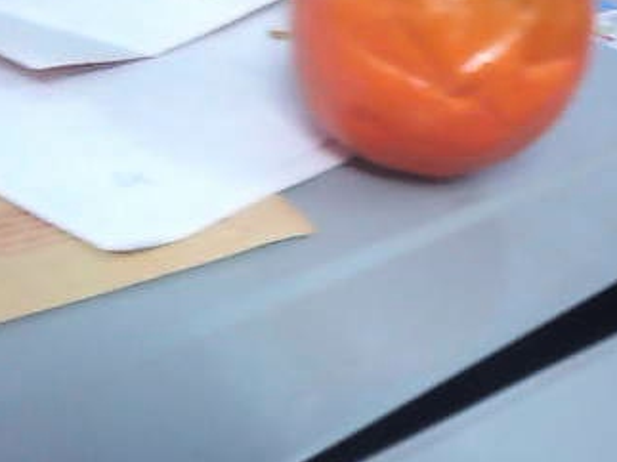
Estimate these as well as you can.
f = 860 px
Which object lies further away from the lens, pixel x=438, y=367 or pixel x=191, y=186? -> pixel x=191, y=186
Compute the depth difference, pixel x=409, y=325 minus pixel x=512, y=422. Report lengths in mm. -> ~28 mm
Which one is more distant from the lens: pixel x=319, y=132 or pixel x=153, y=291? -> pixel x=319, y=132
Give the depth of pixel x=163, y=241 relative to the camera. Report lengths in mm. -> ~189 mm
